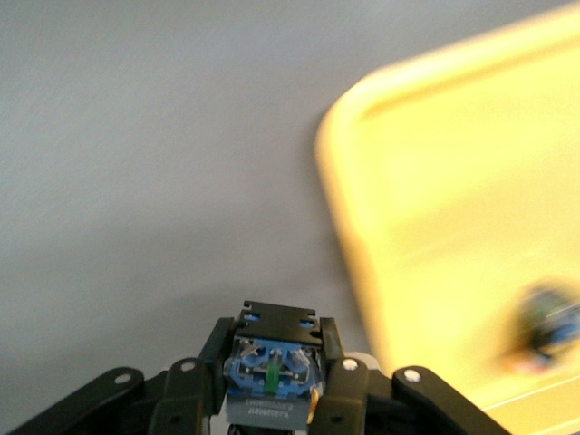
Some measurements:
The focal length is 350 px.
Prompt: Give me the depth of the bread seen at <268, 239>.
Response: This photo doesn't show any bread.

Prompt: Roughly how far is the yellow tray seen at <453, 209> from the point at <392, 361> in the actual scene?
Response: 12.3 cm

Prompt: Report the point-to-point distance between the point at <127, 207> and the point at <419, 154>.
Response: 20.8 cm

